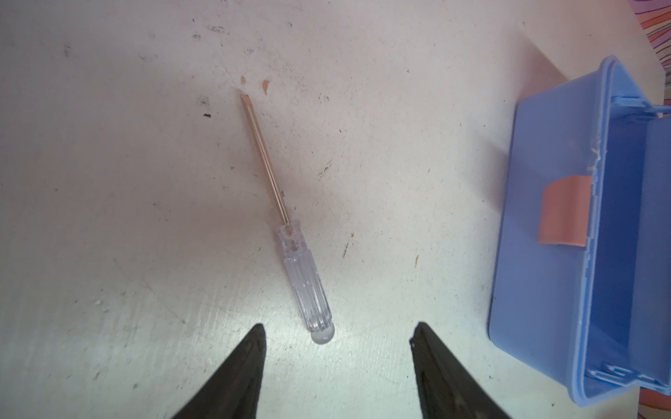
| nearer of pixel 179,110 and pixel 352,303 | pixel 179,110 |
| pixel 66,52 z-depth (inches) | 4.1 |
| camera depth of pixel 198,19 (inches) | 4.9 |
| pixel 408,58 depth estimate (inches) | 7.4 |
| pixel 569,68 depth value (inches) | 12.4 |
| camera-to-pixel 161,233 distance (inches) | 4.7 |
